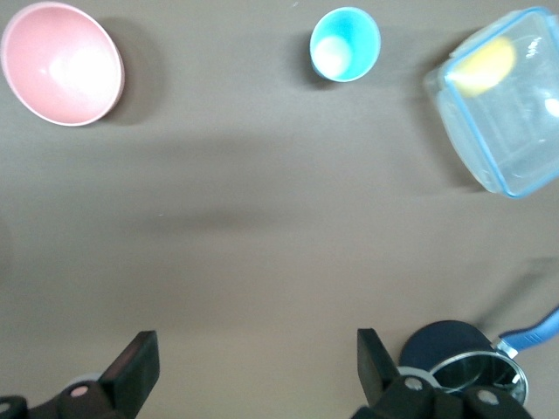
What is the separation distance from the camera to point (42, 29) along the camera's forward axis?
41.1cm

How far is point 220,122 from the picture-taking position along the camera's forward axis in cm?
47.0

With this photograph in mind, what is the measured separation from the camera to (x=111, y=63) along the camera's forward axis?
437 mm

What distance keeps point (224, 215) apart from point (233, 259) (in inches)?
2.86

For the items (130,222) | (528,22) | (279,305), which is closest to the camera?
(528,22)

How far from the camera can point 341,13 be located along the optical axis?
38.9cm

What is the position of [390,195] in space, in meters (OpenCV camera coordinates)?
(0.163, -0.024, 0.504)

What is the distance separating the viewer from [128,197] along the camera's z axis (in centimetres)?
49.6

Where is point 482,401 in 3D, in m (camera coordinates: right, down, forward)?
(0.056, 0.053, 0.093)

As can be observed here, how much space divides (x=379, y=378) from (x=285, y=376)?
52.7cm

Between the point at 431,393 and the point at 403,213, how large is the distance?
0.439 meters

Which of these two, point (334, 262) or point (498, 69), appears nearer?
point (498, 69)

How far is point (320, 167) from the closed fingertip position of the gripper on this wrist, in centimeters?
35.5

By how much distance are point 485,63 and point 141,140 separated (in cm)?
45.4

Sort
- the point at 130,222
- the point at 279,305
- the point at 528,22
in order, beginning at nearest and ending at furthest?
the point at 528,22 → the point at 130,222 → the point at 279,305

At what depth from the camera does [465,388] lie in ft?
1.825

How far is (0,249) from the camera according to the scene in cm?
51.2

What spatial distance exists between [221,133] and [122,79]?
5.53 inches

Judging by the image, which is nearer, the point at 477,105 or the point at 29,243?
the point at 477,105

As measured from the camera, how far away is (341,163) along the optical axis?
490 mm

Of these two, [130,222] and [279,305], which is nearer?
[130,222]

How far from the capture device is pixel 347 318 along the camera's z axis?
558 millimetres

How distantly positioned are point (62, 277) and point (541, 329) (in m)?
0.713

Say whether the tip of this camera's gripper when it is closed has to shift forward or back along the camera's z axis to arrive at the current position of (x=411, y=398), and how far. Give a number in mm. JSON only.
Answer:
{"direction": "back", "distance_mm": 67}

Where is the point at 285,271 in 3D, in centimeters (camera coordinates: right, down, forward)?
(0.5, 9.6, 53.2)

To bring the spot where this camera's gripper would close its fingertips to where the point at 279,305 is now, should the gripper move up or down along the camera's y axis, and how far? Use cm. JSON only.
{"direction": "down", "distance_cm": 9.3}

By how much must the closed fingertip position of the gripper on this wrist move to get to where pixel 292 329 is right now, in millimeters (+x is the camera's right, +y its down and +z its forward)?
(28, 138, 397)
